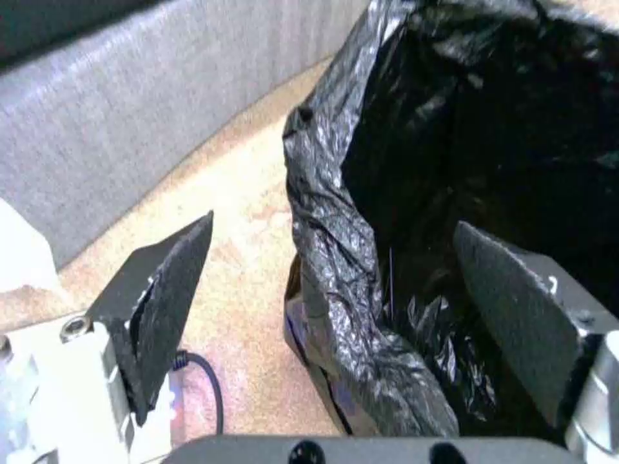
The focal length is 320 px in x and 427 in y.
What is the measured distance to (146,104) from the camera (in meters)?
0.405

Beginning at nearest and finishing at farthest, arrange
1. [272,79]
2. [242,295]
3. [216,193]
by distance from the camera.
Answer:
[242,295] < [216,193] < [272,79]

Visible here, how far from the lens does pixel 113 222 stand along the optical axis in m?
0.444

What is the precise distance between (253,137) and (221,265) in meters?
0.169

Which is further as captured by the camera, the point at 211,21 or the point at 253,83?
the point at 253,83

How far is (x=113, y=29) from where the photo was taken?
1.125ft

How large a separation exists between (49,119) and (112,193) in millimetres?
101

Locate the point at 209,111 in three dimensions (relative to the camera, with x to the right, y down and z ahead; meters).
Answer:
(-0.149, -0.134, 0.474)

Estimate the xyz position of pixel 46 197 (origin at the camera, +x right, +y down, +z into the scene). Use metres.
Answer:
(-0.316, -0.029, 0.373)

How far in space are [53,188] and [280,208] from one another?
0.916 feet

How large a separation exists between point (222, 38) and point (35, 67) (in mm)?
209

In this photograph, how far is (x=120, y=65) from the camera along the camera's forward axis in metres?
0.363

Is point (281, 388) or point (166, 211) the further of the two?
point (166, 211)

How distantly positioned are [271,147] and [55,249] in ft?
1.015

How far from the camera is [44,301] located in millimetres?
401

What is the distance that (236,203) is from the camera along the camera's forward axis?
0.453 m

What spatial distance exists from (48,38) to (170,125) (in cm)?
14.7

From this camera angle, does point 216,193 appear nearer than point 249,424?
No

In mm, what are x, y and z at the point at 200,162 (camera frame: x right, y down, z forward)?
(-167, -78, 483)

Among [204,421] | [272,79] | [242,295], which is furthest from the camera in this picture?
[272,79]

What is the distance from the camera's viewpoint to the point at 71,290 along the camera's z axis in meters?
0.412

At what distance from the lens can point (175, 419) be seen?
34.5 centimetres

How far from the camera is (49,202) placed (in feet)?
1.243
